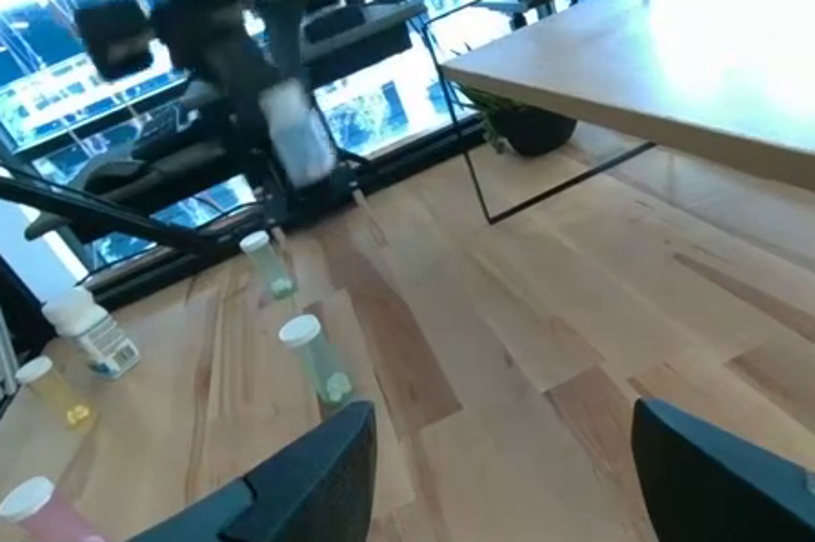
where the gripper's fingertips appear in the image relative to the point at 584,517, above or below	Above.
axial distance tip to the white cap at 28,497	174 mm.
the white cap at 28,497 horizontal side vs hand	Left.
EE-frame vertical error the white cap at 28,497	Down by 149 mm.
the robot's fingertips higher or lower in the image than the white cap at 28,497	Higher.
